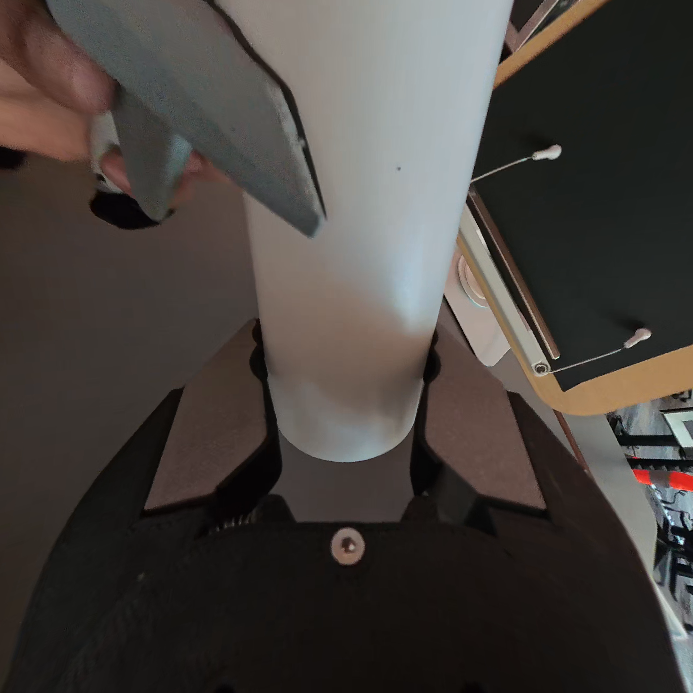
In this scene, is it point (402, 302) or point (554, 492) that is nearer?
point (554, 492)

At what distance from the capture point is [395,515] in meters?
0.262

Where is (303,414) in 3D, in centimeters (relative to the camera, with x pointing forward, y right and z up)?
(11.2, -1.7, -2.6)

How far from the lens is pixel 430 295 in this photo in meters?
0.089

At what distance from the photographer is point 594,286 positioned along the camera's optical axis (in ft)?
0.893

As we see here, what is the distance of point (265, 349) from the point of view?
0.362 feet

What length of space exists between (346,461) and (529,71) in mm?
350

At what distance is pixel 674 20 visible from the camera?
0.219 meters

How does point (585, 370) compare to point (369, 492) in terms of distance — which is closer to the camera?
point (369, 492)

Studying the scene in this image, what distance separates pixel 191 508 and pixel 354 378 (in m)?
0.056

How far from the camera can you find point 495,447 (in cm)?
7.2

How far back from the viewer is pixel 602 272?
26.8 cm

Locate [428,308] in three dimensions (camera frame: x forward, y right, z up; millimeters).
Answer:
(92, 26, 12)

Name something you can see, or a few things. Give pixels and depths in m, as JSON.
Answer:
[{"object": "dark table", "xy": [112, 337], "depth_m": 0.184}, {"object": "white tumbler", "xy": [360, 187], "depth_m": 0.065}]

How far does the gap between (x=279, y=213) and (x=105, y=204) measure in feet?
0.455

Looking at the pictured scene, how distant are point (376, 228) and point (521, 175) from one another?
0.283 m

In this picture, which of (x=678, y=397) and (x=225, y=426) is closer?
(x=225, y=426)

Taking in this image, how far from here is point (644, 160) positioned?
0.242 meters
